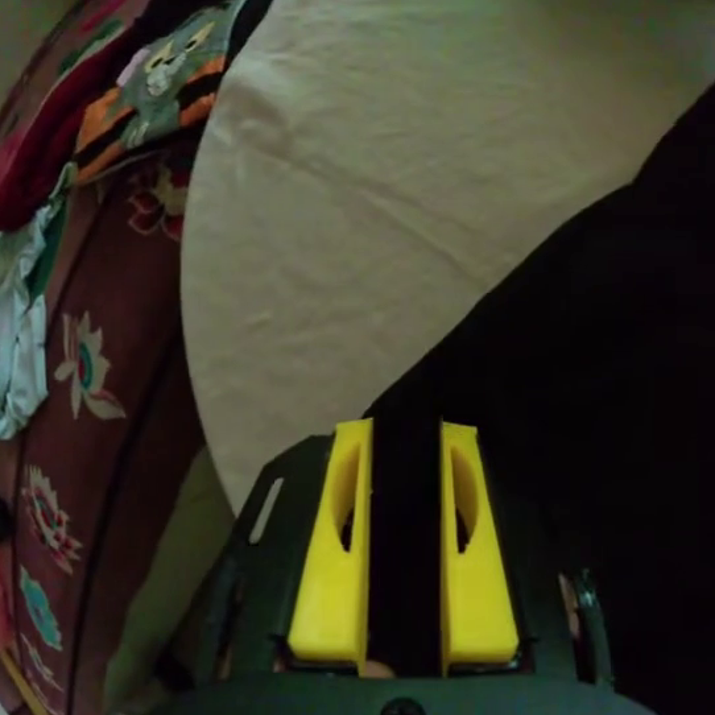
Does the photo show a pale sheet? Yes.
Find the depth of the spot at (102, 327). Measure in inches. 14.6 in.
